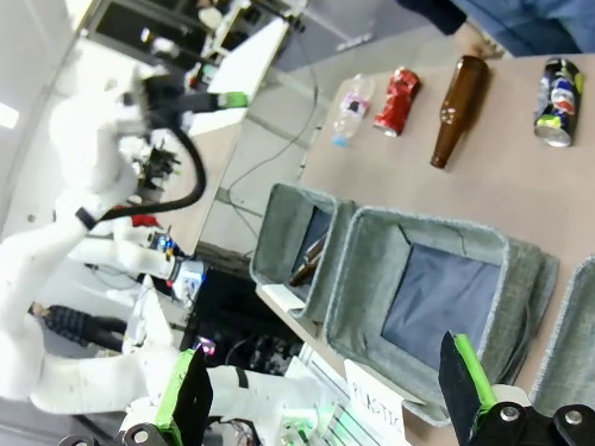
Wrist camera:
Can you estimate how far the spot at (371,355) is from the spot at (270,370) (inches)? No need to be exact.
Just about 71 in.
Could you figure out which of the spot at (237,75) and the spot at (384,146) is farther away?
Probably the spot at (237,75).
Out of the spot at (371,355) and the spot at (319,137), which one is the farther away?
Probably the spot at (319,137).
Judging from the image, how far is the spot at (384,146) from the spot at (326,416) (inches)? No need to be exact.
approx 23 in
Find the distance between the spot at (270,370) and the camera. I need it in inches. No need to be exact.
Roughly 91 in.
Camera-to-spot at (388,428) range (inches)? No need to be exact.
The camera is 20 in from the spot at (388,428).
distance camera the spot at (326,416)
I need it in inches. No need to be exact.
35 in, roughly.
